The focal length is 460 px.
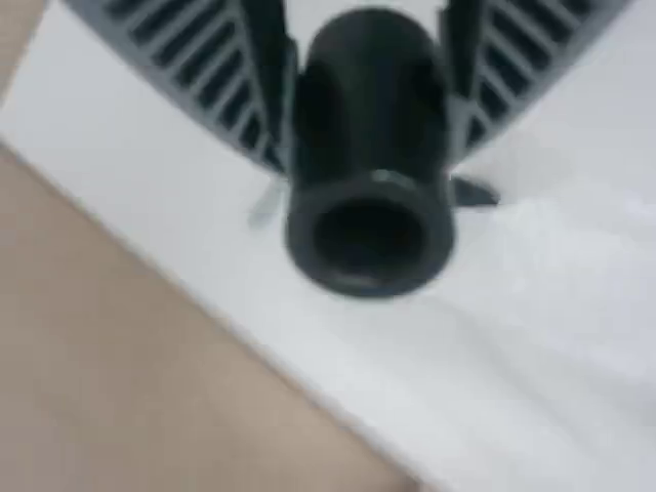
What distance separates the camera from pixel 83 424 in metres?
0.292

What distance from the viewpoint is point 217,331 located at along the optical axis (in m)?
0.311

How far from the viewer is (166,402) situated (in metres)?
0.302

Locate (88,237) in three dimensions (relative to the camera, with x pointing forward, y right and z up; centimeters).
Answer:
(29.9, -16.2, 0.6)

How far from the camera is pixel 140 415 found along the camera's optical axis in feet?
0.980

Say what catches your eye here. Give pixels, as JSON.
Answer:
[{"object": "black sleeve", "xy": [370, 214]}]

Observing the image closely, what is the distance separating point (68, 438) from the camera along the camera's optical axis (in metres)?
0.290

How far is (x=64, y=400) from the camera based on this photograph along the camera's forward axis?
292mm

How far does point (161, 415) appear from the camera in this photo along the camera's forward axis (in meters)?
0.301

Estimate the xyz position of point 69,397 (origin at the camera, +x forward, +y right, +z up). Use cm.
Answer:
(29.3, -17.1, -9.5)

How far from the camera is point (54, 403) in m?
0.291
